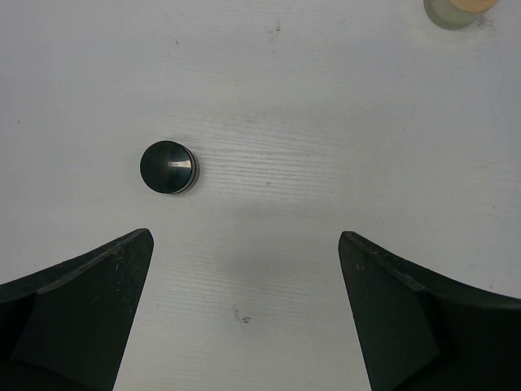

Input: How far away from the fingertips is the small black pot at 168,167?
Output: 14.4 centimetres
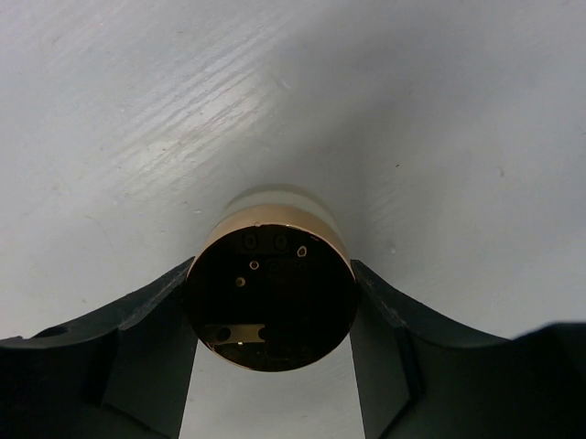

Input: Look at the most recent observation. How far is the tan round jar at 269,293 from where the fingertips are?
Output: 3.5 centimetres
